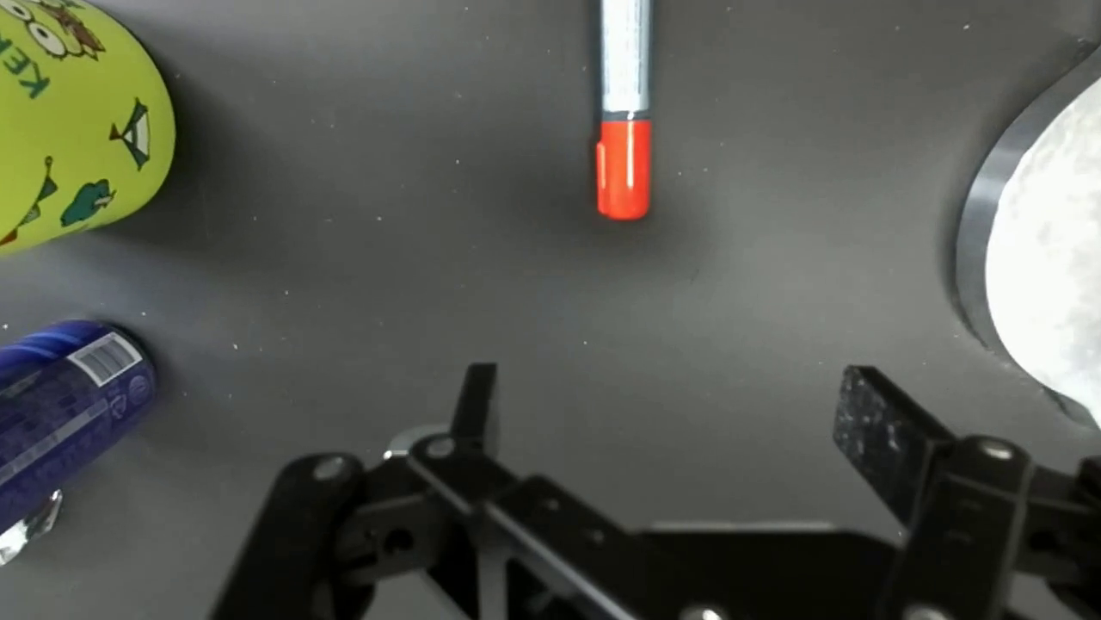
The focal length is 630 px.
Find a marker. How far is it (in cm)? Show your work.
Position in the image: (629, 44)
Opposite edges: (602, 110), (649, 110)
Size in pixels = 649 - 602 = 47 px
Actual size ≈ 1.7 cm
Depth = focal length · actual size / size in pixels = 630 · 1.7 / 47 = 22.8 cm
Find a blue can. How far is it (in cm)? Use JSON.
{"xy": [78, 377], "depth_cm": 22.9}
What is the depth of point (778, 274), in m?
0.26
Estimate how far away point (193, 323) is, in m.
0.27
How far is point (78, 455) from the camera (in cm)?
22.4
